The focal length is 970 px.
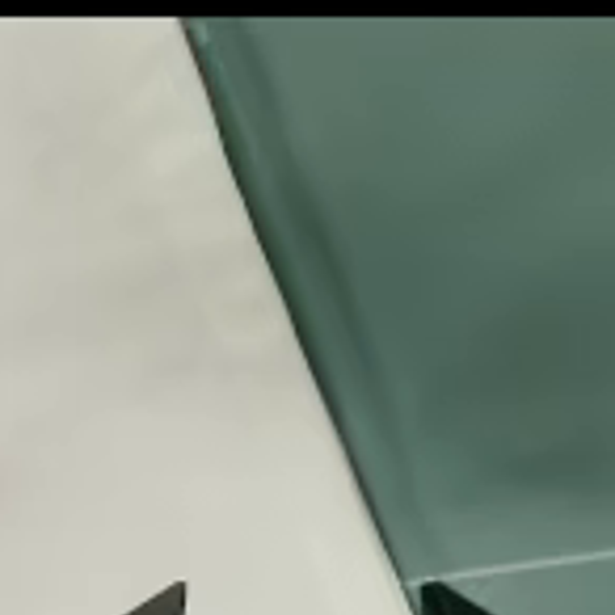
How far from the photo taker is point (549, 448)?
18.0 cm

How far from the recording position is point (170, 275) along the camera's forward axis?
0.713 ft

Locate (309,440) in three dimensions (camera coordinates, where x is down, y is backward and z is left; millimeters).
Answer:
(29, -210, 0)

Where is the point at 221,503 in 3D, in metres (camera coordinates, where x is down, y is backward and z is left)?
(0.047, -0.230, 0.021)

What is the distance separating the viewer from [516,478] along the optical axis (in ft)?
0.611

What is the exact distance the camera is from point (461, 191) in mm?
175

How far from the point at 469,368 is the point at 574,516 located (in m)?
0.035

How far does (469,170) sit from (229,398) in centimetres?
7.8

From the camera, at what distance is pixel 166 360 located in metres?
0.226

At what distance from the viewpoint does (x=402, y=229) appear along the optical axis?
0.602 feet

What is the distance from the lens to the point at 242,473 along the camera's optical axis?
0.734 ft

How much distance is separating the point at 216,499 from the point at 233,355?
0.040m

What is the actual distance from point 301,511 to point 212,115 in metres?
0.089

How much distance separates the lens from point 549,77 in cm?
16.2

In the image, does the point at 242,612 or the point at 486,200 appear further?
the point at 242,612

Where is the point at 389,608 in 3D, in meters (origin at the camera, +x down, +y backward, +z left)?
(0.068, -0.212, -0.019)

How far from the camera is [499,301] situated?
17.7 centimetres

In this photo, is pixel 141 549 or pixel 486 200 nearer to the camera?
pixel 486 200

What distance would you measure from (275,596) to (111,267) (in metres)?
0.088

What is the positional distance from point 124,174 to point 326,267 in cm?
5.3
